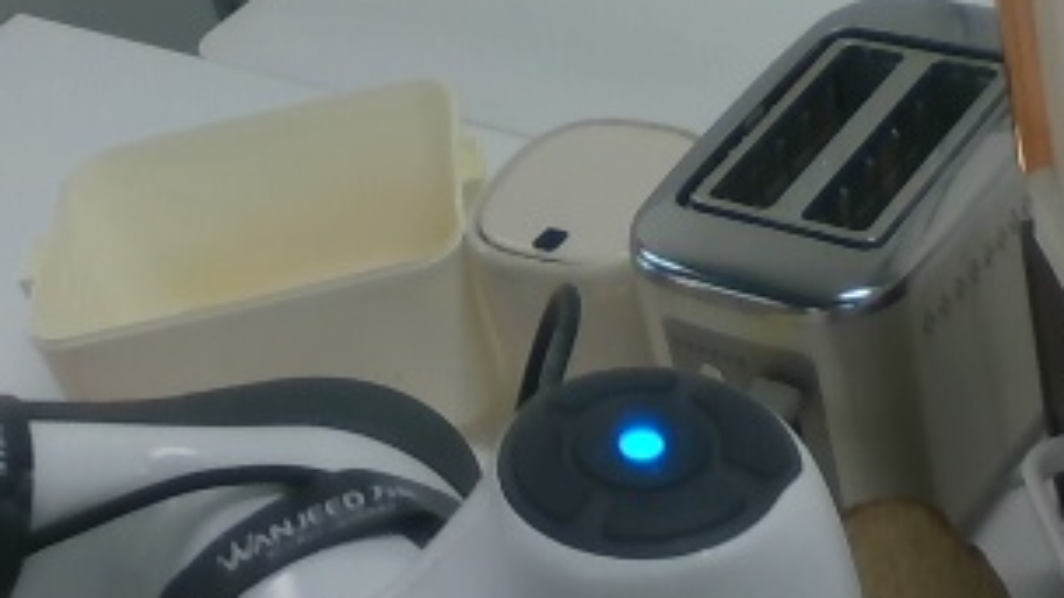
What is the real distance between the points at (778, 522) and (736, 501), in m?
0.011
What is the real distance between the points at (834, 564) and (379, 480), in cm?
12.9
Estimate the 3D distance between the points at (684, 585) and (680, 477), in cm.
2.7
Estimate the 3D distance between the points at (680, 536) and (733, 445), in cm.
3.1
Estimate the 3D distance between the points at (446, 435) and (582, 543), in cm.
13.6
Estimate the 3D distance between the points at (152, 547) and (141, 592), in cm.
1.4
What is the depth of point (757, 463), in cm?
49.3
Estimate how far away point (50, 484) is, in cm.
54.9
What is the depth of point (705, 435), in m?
0.499
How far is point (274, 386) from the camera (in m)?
0.589
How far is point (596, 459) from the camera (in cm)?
49.4
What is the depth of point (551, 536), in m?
0.479
